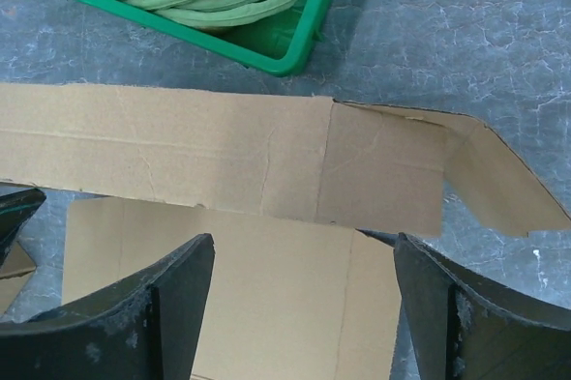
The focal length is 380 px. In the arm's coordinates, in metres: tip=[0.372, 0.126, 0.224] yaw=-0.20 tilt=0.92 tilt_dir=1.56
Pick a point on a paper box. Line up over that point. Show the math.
Paper box: pixel (295, 349)
Where the gripper would land: (357, 217)
Gap right in the picture ≈ -0.064 m
Gap up in the picture ≈ -0.131 m
Picture right, in the arm's axes = (cos(yaw), sin(yaw)) = (cos(-0.20), sin(-0.20)) = (0.980, -0.199)
Picture up, in the arm's axes = (-sin(yaw), cos(yaw)) = (0.199, 0.980)
Move = gap right × picture right + gap up × picture up = -0.064 × (0.980, -0.199) + (-0.131) × (0.199, 0.980) = (-0.089, -0.116) m
New position = tip + move = (0.372, 0.126) + (-0.089, -0.116) = (0.283, 0.010) m
Length of the move = √((-0.089)² + (-0.116)²) = 0.146 m
Lined up before moving (within 0.02 m)? 0.146 ≥ 0.02, so no
